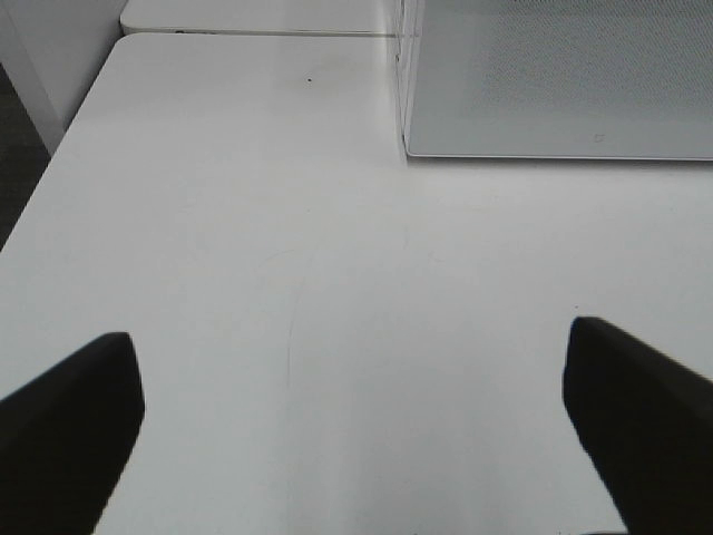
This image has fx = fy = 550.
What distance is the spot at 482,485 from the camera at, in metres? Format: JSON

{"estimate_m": 0.332}

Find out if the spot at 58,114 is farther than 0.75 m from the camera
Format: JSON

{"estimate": false}

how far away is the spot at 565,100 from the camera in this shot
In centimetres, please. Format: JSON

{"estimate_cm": 47.0}

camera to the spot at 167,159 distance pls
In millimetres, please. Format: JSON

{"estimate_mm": 534}

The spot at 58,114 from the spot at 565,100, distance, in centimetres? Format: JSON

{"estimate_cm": 49.1}

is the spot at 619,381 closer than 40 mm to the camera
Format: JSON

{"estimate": false}

